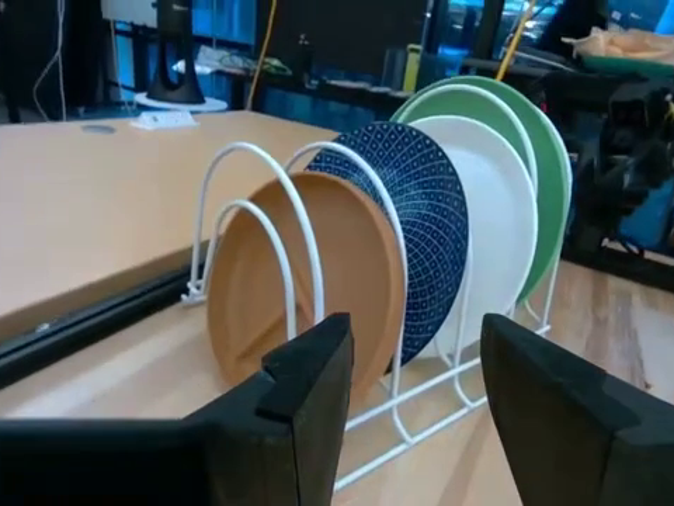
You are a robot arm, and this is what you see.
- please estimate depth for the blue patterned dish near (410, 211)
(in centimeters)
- 35.7 centimeters
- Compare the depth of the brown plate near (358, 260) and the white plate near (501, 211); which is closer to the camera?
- The brown plate
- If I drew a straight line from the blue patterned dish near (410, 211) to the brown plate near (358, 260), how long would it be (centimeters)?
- 6.6 centimeters
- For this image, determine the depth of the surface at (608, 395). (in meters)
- 0.063 meters
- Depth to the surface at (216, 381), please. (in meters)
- 0.399 meters
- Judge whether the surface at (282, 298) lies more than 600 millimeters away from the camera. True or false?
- False
